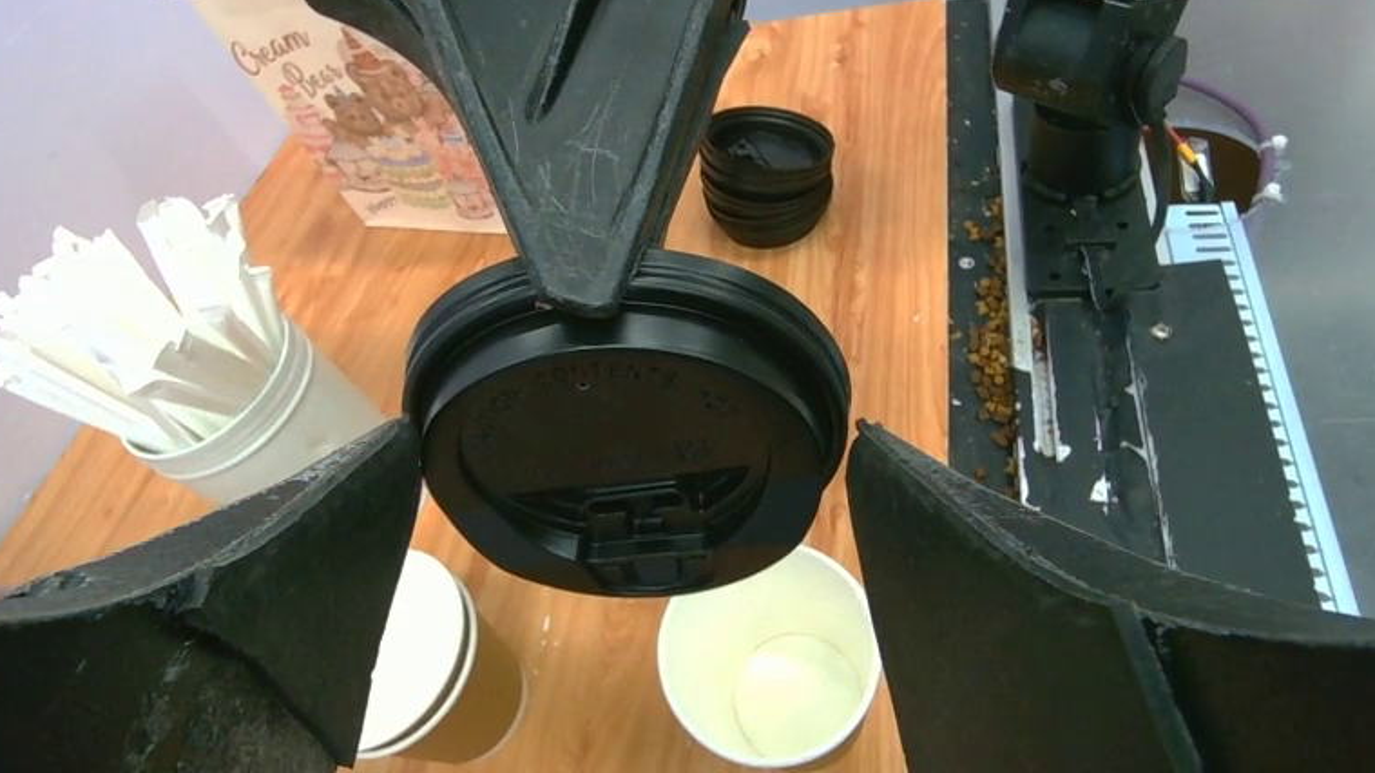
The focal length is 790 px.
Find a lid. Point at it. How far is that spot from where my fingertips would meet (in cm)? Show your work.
Where the fingertips would meet: pixel (633, 438), depth: about 14.9 cm
Lid: pixel (634, 433), depth: about 13.8 cm
Ahead = object depth - fingertip depth = 13.8 - 14.9 = -1.1 cm
Right of the fingertips: about 0.0 cm
Down from the fingertips: about -0.2 cm
Total distance = sqrt(ahead^2 + right^2 + down^2) = sqrt((-1.1)^2 + 0.0^2 + (-0.2)^2) = 1.1 cm
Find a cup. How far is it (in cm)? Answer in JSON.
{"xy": [769, 645], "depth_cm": 38.5}
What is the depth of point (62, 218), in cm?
67.0
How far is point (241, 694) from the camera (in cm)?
8.1
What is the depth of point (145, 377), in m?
0.331
